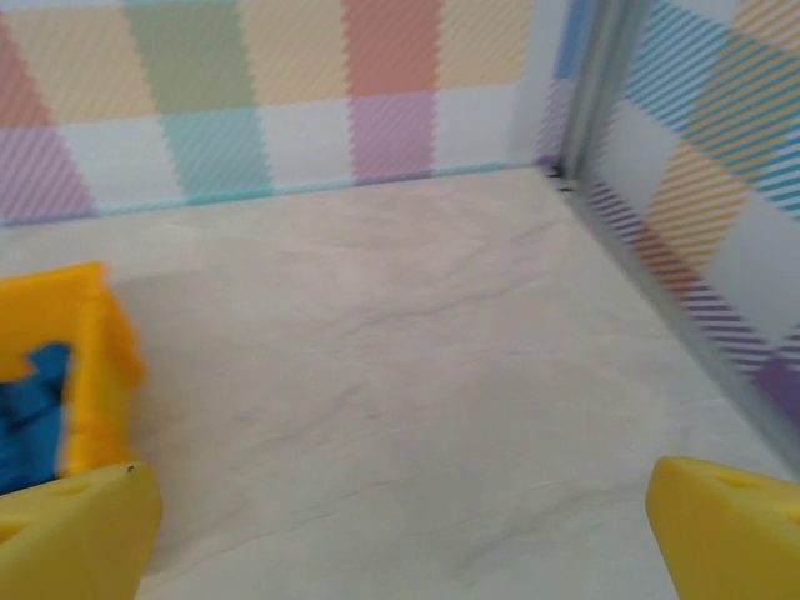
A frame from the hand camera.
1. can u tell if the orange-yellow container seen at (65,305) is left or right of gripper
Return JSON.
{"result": "left"}
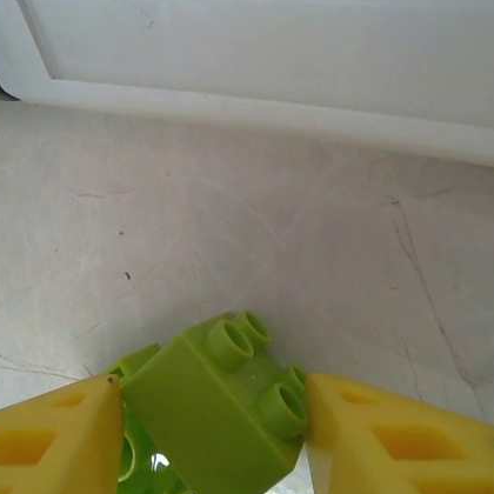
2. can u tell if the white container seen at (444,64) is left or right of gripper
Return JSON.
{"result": "right"}
